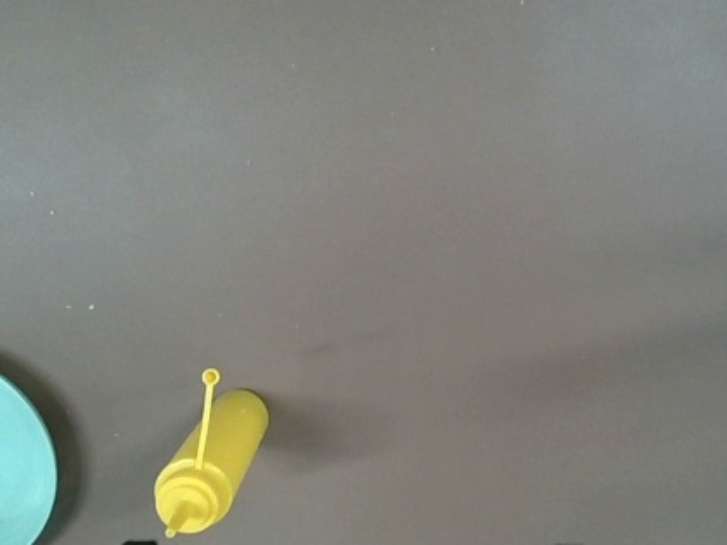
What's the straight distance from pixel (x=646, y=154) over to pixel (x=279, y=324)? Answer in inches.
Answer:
12 in
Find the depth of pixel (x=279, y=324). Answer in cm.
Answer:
53 cm
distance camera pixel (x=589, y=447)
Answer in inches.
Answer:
21 in
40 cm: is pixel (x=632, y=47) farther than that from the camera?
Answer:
yes
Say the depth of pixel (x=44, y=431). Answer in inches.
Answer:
21 in
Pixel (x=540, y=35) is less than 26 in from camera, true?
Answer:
yes
